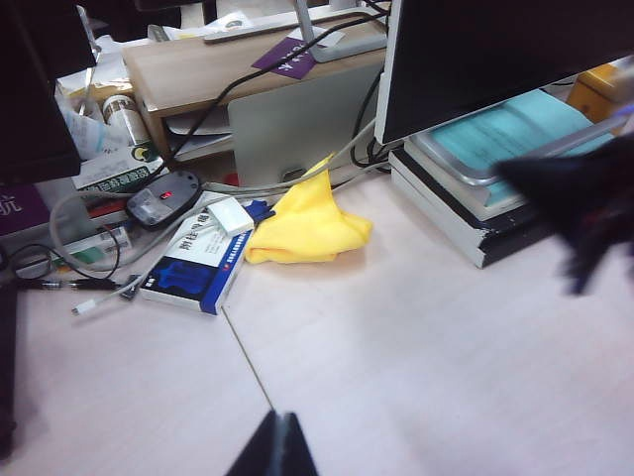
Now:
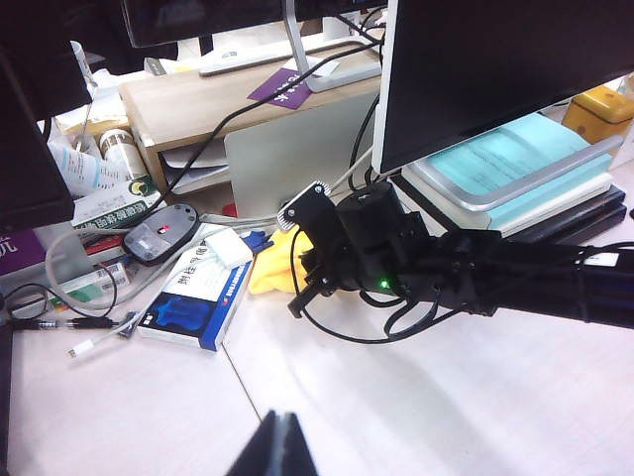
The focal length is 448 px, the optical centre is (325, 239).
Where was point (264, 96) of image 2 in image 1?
[268, 65]
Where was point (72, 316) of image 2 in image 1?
[76, 277]
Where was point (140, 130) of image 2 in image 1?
[143, 95]
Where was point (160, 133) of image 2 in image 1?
[164, 99]
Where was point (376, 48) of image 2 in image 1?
[383, 19]
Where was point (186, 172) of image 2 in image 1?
[189, 138]
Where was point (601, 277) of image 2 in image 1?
moved
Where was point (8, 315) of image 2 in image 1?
[12, 275]
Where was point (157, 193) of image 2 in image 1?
[159, 159]
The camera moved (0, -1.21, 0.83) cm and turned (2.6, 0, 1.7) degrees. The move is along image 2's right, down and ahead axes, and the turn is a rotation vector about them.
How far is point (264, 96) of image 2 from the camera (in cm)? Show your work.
Match in image 1: (268, 65)
Lens distortion: small
Corrected for the turn = (268, 65) rotated by (-2.6, 0, -1.7) degrees = (264, 90)
Shift in y = 90 − 96 = -6 px, too small to triangulate
Depth by eye ≈ 70.8 cm
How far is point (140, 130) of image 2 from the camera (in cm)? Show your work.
Match in image 1: (143, 95)
Lens distortion: small
Corrected for the turn = (143, 95) rotated by (-2.6, 0, -1.7) degrees = (142, 122)
Shift in y = 122 − 130 = -8 px, too small to triangulate
Depth by eye ≈ 63.3 cm
